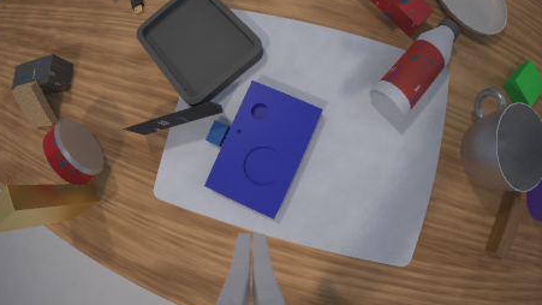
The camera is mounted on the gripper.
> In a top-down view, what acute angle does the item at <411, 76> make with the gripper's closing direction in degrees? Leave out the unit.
45
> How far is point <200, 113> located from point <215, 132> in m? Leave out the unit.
0.028
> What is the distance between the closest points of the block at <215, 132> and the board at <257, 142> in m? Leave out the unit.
0.005
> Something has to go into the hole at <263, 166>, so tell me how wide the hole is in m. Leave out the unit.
0.042
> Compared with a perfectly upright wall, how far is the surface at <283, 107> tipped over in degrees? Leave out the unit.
90
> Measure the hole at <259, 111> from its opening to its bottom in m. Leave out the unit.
0.007
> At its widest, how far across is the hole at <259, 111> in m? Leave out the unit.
0.018
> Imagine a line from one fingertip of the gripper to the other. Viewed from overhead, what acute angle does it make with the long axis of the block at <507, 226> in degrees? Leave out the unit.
69
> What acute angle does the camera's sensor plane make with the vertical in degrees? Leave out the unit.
85
